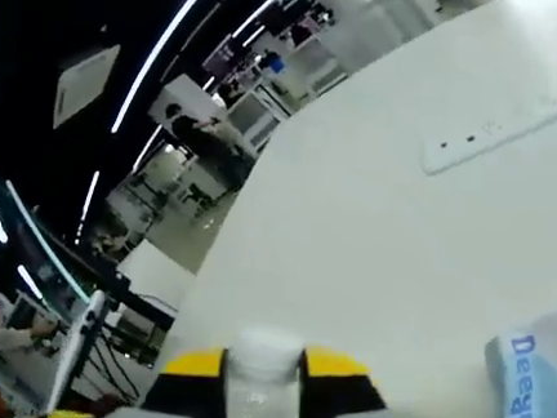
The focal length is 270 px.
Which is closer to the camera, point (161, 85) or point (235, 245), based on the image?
point (235, 245)

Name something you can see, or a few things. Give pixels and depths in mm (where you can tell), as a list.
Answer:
- white cap [264, 350]: 101 mm
- power strip [512, 123]

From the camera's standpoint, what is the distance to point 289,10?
7.920 feet

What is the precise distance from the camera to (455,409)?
0.094 meters

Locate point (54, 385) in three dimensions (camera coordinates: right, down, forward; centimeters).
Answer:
(-30.3, 23.4, 21.1)

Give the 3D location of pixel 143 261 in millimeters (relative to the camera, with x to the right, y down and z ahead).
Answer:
(-916, 346, 1658)

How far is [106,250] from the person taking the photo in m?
4.716

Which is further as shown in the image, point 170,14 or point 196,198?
point 196,198

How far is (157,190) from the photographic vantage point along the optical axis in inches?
202.39

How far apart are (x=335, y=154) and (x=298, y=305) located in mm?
271

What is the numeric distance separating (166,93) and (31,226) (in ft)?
18.945

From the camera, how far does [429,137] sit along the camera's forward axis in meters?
0.282

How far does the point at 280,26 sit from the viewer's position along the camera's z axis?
8.386 ft

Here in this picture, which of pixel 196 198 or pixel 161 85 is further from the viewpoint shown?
pixel 161 85

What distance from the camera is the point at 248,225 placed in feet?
1.639

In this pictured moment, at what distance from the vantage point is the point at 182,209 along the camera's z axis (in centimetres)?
469.9

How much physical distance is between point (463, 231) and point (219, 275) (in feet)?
1.227

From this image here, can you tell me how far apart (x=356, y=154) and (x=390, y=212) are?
156 millimetres
